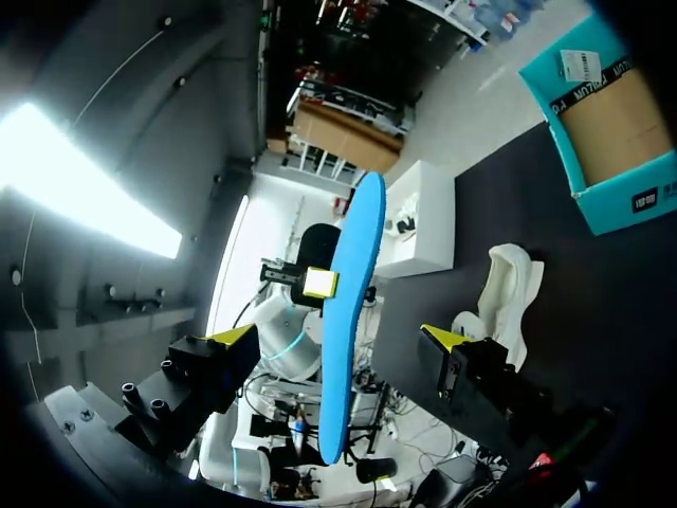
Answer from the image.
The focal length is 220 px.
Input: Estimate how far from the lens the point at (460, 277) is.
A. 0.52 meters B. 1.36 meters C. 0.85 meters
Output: A
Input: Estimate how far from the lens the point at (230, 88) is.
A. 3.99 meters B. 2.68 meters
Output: B
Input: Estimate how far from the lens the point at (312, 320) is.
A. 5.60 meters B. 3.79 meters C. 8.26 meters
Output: B
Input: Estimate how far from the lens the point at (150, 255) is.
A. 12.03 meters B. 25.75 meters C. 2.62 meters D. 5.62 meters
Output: C
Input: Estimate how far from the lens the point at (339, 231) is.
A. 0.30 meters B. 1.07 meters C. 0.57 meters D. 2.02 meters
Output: A
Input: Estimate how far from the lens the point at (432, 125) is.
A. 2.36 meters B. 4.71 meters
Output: A
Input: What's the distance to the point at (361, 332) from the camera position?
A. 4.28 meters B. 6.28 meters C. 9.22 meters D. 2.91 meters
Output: D
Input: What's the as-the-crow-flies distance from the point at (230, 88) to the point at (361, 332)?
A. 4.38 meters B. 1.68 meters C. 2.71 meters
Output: A
